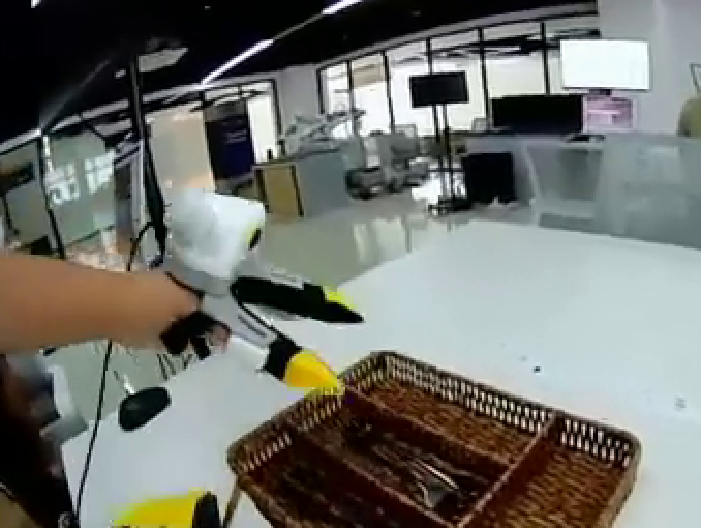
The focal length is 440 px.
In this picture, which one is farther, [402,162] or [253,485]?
[402,162]

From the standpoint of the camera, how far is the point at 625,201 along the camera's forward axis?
3.407 feet

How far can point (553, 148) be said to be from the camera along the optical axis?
5.759ft

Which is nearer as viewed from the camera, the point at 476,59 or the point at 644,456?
the point at 644,456

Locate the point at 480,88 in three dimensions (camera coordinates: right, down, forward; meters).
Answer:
(1.684, -2.492, 5.565)

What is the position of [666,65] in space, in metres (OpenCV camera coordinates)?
(3.431, -2.467, 3.702)

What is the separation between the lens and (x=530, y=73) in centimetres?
515.4

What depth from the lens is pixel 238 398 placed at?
624 mm

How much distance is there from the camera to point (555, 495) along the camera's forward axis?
0.328m

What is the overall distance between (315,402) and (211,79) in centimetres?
715.5

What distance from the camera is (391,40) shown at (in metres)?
5.950

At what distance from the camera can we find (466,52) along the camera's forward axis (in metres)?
5.549

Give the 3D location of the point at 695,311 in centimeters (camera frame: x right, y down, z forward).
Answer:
(56.1, 6.8, 55.2)

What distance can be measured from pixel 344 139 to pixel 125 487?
572.6 cm

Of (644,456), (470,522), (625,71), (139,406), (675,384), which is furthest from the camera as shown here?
(625,71)

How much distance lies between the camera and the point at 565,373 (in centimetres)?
50.6

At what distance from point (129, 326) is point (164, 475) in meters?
0.267

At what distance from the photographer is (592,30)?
4.485 metres

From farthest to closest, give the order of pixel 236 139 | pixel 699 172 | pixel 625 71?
pixel 236 139
pixel 625 71
pixel 699 172

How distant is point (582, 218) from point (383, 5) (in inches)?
194.72

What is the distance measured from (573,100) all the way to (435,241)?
431.0cm

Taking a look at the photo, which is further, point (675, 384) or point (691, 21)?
point (691, 21)

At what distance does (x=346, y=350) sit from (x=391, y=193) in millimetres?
5590
